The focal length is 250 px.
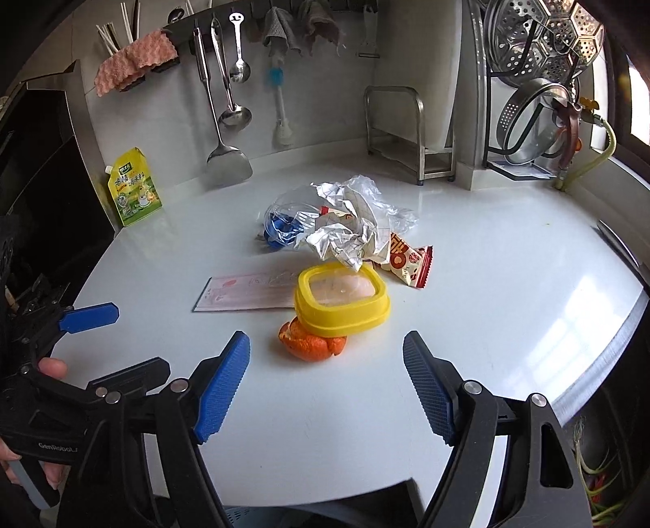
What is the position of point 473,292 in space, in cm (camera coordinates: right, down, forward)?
(14.0, 1.4, 20.9)

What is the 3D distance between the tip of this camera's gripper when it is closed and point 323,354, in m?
0.04

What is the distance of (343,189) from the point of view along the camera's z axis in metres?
0.19

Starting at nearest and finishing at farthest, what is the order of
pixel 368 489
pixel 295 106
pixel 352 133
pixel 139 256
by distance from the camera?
pixel 368 489
pixel 139 256
pixel 295 106
pixel 352 133

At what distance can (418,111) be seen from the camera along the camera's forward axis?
299mm

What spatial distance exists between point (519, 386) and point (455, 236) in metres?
0.19

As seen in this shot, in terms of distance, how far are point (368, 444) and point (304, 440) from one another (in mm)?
42

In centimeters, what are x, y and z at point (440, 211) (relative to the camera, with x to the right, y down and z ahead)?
(16.1, -9.4, 31.9)

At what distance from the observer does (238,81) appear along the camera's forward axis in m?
0.34

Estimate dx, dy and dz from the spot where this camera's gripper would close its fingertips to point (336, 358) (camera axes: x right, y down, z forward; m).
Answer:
(0.006, 0.025, 0.055)

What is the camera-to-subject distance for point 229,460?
0.13m

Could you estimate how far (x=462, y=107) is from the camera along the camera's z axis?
29.4 cm

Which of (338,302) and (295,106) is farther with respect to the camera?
(295,106)

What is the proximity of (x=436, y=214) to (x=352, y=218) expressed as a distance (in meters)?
0.19

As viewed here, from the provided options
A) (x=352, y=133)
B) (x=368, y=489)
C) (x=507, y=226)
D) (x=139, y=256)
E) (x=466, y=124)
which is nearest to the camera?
(x=368, y=489)

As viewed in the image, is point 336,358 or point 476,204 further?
point 476,204

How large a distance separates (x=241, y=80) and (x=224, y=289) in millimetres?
402

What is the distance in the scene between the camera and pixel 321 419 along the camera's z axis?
15.0 cm

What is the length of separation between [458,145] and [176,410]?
18.91 inches

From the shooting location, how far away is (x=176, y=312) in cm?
24.0

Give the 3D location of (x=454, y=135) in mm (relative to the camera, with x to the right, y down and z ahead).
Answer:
(217, -240, 334)

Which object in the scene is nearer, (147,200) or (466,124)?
(466,124)

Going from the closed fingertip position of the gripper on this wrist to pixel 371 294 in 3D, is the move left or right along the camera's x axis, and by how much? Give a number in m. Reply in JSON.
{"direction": "right", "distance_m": 0.032}

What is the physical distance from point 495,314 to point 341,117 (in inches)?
20.18

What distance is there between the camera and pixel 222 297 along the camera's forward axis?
24.7cm

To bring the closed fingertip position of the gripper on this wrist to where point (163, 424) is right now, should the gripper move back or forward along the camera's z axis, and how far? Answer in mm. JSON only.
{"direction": "back", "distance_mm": 77}

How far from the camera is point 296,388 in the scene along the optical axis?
0.17 meters
